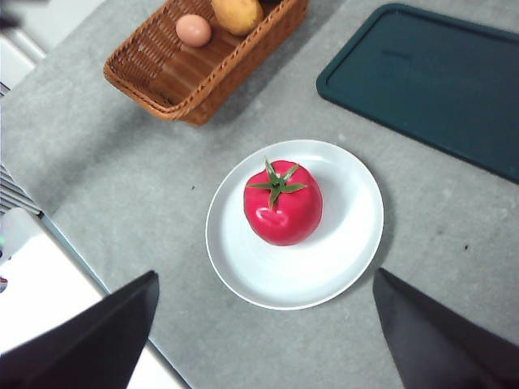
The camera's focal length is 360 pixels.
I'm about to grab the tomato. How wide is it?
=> 0.075 metres.
